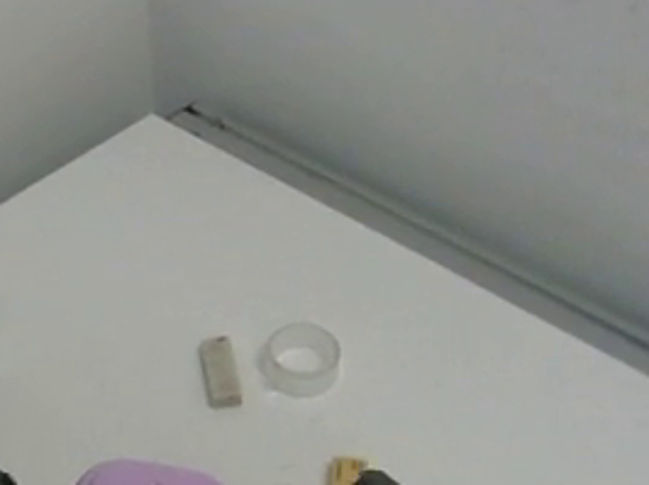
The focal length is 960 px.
> Estimate how far from the lens the spot at pixel column 157, row 8 is. (in centimetres) Leave out the unit.
93.9
> Estimate how far from the lens the spot at pixel column 413, row 354 is. (in centimetres) Leave out the unit.
66.7
> Estimate how far from the lens the spot at pixel column 630, row 113 is. (in centimetres) Leave out the unit.
67.5
> Estimate how far from the lens the spot at pixel column 169, row 174 is. (in centimetres) Leave out the unit.
80.7
